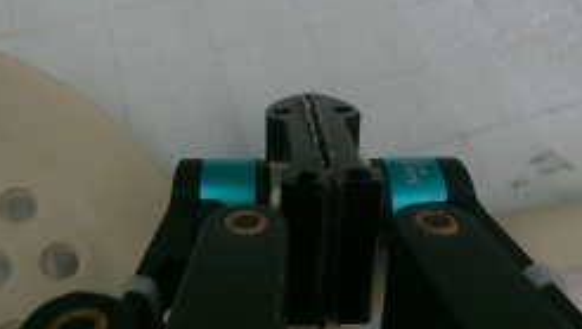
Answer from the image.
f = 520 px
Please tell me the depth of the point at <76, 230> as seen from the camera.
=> 9.5 centimetres.
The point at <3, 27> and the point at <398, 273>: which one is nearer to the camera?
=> The point at <398, 273>.
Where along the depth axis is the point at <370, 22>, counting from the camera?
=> 13.0 centimetres.
